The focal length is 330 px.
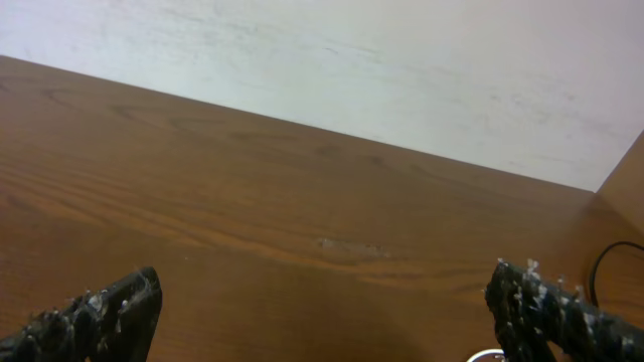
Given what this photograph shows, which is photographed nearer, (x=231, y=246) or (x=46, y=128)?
(x=231, y=246)

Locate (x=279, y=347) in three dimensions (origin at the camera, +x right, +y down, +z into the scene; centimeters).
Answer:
(-3.0, 12.9, 24.9)

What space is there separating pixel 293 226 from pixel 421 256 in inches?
5.89

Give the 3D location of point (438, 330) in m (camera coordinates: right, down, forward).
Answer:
(0.108, 0.136, 0.293)

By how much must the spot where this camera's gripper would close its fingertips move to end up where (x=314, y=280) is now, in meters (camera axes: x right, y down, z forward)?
(-0.004, 0.061, 0.216)

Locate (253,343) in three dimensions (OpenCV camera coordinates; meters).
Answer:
(-0.050, 0.125, 0.247)

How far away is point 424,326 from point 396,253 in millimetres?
90

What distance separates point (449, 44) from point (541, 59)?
0.156 m

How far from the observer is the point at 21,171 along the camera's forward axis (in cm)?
35.0

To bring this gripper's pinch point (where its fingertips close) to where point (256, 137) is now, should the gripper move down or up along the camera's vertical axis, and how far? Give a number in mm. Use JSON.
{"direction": "up", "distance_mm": 104}

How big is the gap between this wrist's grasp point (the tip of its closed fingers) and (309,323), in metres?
0.197

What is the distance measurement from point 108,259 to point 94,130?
250mm

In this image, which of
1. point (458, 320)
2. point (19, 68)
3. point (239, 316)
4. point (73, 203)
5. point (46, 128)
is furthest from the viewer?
point (19, 68)

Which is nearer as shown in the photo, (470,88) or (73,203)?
(73,203)

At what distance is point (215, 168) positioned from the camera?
433 millimetres

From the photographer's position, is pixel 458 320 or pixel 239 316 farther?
pixel 458 320

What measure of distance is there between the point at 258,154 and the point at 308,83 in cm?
17.5

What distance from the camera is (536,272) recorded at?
1.295 feet

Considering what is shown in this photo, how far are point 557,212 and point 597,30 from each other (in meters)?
0.293

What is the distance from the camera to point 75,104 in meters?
0.498

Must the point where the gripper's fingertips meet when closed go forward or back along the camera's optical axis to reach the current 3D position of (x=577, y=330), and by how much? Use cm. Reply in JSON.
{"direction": "back", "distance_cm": 3.1}

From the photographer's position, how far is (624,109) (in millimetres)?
565

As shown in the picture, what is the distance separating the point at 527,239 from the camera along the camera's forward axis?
449 mm

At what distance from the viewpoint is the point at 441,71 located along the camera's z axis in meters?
0.553

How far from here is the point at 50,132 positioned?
0.423 meters

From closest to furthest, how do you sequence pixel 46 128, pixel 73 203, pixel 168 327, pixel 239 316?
pixel 168 327
pixel 239 316
pixel 73 203
pixel 46 128

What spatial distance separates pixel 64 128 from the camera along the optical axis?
1.432 feet
